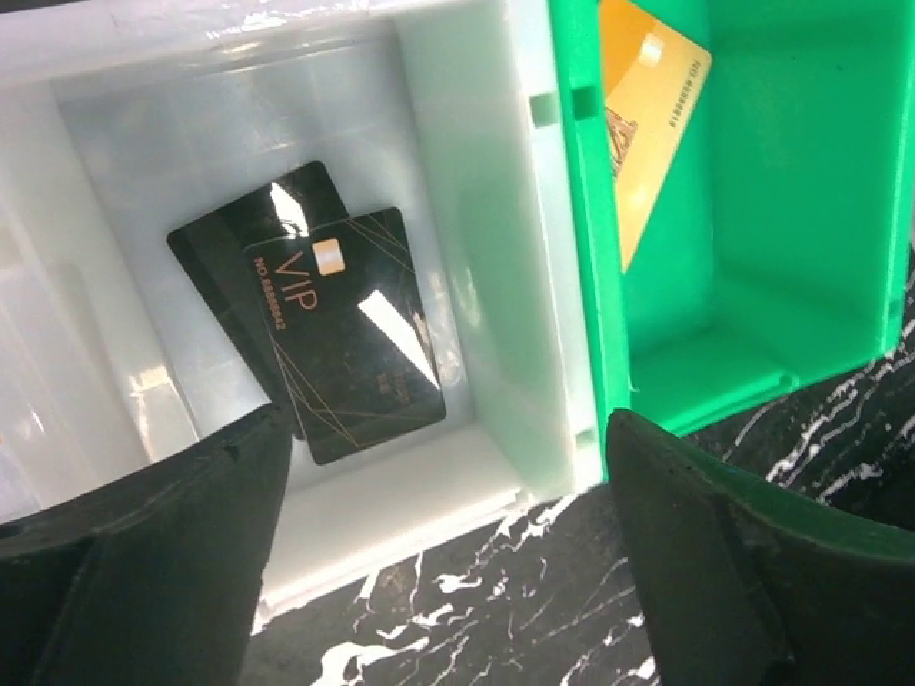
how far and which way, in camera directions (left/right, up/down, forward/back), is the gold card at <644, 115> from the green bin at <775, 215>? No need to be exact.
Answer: left 0.05 meters, up 0.04 meters, back 0.00 meters
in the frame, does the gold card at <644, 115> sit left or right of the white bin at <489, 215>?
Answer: right
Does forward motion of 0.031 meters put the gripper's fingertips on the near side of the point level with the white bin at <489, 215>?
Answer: yes
